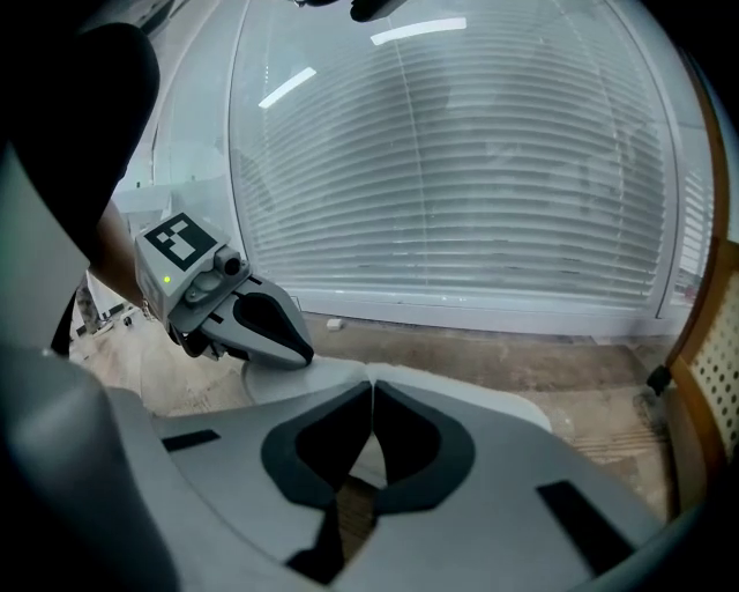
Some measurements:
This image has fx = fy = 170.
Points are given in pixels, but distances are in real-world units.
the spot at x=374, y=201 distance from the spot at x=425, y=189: 4.2 inches.
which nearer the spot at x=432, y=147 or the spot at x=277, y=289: The spot at x=277, y=289.
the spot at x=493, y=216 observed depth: 9.8 inches.
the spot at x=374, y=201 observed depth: 13.2 inches.
